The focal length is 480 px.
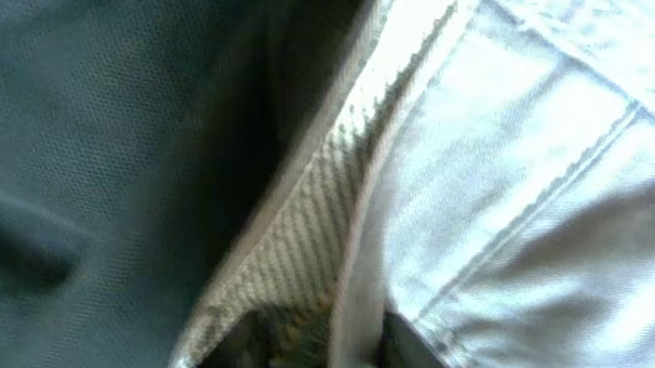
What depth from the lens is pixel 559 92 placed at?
0.251ft

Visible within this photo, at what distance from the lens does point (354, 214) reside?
2.98 inches

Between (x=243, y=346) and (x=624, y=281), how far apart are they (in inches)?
2.64

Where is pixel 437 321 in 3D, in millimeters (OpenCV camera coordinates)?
(20, 25, 89)

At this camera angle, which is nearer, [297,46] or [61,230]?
[297,46]

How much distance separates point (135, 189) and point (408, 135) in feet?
0.17

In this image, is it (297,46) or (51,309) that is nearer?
(297,46)

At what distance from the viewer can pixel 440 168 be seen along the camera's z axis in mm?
78

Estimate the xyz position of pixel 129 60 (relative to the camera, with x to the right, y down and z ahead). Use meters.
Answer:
(-0.034, -0.021, 0.081)

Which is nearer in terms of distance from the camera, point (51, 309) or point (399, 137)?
point (399, 137)

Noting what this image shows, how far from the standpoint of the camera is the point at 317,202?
2.93 inches

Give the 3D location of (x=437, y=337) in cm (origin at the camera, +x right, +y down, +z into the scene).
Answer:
(2.0, 2.8, 9.1)

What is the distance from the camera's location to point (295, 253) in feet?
0.26

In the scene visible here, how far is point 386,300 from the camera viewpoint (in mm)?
88

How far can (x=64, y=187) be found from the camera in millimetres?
90

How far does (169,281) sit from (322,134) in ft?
0.14

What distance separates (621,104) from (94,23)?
0.290ft

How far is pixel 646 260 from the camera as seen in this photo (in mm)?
85

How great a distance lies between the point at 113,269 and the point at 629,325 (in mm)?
95

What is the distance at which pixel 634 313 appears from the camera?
0.287 feet
